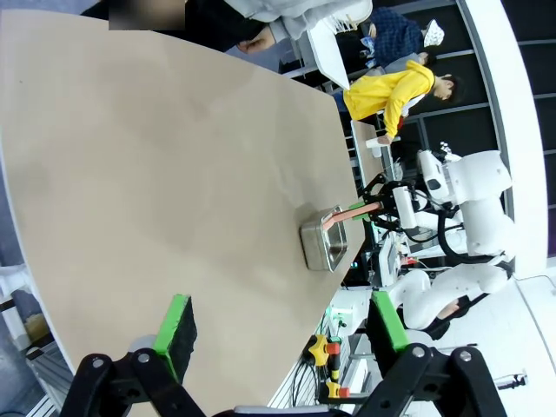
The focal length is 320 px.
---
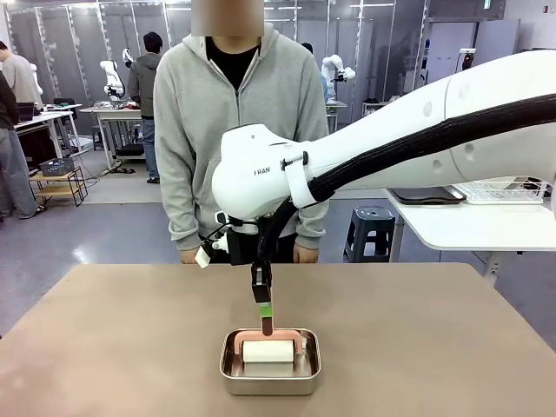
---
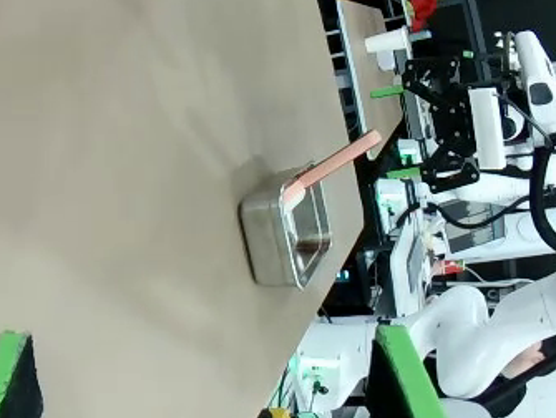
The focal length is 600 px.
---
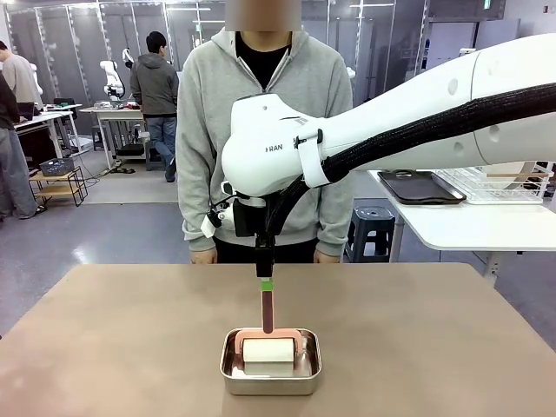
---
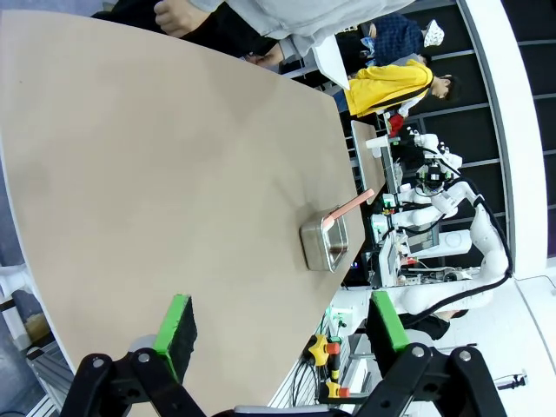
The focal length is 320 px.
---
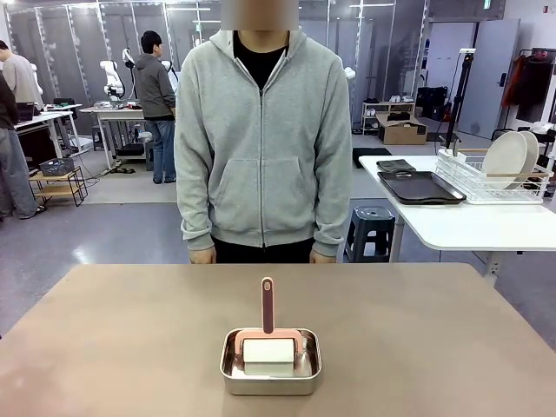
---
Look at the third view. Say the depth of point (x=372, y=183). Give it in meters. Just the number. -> 2.296
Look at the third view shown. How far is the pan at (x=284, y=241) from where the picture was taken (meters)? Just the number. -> 0.662
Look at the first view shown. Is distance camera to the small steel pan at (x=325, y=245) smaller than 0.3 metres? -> No
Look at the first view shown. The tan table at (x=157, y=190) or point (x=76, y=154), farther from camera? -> tan table at (x=157, y=190)
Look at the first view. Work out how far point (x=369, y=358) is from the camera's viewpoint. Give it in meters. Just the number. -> 1.358
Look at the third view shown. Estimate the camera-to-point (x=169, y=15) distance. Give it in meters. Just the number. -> 0.584
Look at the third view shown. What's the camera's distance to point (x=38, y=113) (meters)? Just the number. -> 0.385
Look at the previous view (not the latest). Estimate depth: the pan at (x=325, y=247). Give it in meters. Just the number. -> 0.651
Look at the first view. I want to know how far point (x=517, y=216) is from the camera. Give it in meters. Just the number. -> 3.302
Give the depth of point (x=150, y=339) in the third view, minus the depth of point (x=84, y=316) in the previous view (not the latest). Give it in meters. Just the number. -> 0.244
